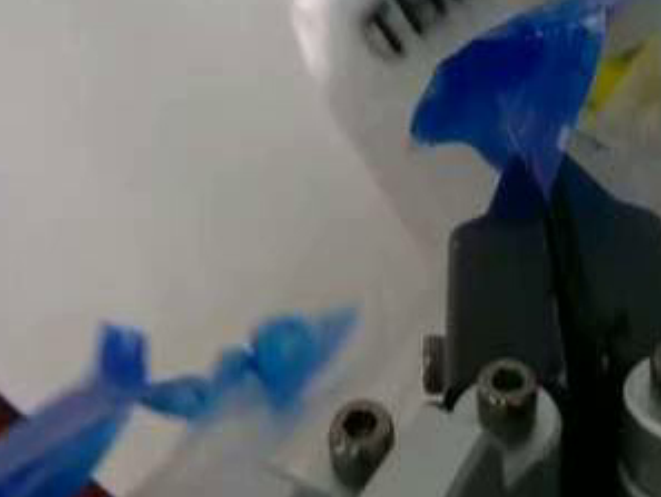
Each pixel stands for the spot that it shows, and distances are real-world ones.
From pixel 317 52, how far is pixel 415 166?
0.275ft

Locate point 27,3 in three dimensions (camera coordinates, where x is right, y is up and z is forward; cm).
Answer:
(-22.8, 14.2, 59.7)

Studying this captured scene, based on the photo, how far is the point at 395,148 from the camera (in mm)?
479

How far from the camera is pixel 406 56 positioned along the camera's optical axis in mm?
447

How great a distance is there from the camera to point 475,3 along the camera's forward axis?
16.41 inches

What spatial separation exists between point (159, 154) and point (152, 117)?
28mm

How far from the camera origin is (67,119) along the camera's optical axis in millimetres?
650

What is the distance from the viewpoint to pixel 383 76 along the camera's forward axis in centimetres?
45.8

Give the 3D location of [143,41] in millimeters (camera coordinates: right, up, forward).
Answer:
(-138, 118, 577)

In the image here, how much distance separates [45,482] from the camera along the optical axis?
273mm

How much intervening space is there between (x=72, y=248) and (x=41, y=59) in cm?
16.3

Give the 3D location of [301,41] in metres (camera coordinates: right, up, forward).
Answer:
(-0.017, 0.101, 0.475)

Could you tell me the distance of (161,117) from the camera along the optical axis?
0.612m

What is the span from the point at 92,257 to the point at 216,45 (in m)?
0.258

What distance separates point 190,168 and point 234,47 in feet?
0.359

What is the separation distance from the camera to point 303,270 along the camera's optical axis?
0.646 meters

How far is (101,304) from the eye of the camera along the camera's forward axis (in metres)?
0.773
